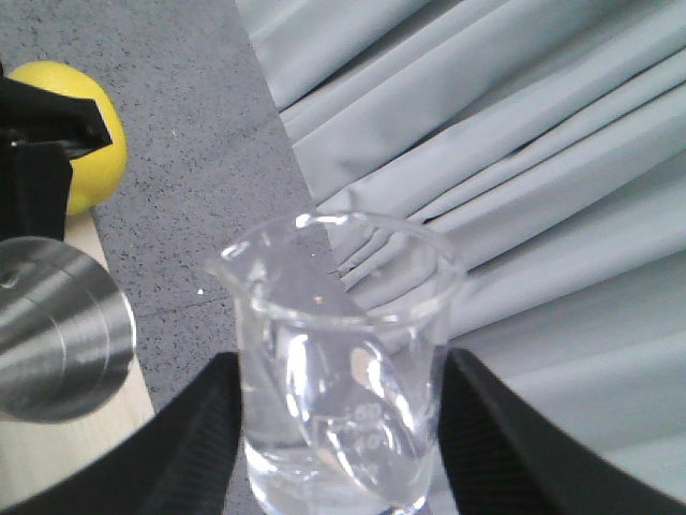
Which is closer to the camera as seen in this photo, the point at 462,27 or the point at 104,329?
the point at 104,329

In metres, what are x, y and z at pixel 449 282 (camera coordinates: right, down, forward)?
(0.092, 0.033, 0.473)

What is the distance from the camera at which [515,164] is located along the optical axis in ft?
1.688

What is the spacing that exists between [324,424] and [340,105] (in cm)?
54.1

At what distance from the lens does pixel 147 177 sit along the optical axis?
0.417 meters

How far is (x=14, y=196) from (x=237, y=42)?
0.536m

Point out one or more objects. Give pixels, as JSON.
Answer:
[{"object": "glass beaker", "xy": [338, 376]}]

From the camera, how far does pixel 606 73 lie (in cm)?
47.4

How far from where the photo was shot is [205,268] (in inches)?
16.16

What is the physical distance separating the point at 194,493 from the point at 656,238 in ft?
1.615

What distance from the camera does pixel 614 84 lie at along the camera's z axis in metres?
0.476

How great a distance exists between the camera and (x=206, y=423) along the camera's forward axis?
8.8 cm

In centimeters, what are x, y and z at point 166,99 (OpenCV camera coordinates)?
(-16.2, -13.2, 47.5)

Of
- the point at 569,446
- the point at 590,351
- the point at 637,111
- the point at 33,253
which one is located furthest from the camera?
the point at 590,351

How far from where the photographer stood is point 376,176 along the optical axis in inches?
23.76

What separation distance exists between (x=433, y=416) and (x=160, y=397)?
285 millimetres

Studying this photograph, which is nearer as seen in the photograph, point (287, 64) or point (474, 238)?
point (474, 238)

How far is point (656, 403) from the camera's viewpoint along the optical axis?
0.488 metres
